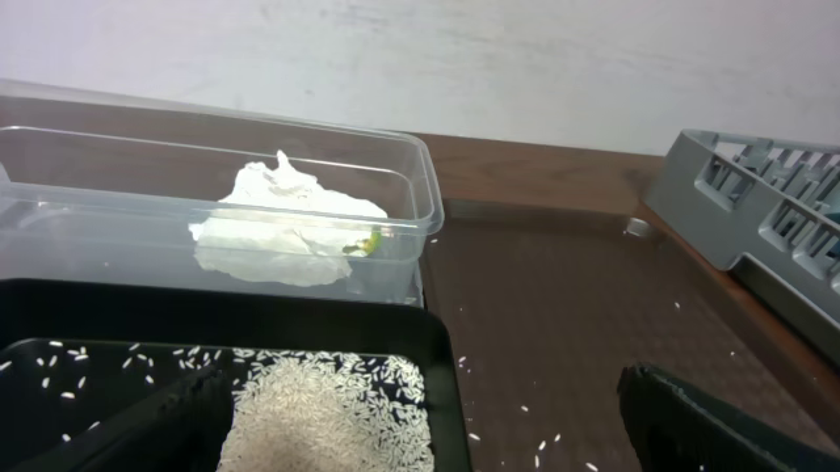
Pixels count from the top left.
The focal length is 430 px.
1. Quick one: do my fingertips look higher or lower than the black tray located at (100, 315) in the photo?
lower
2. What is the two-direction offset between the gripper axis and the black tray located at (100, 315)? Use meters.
left: 0.191 m, down: 0.080 m
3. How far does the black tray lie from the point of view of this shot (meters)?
0.250 m
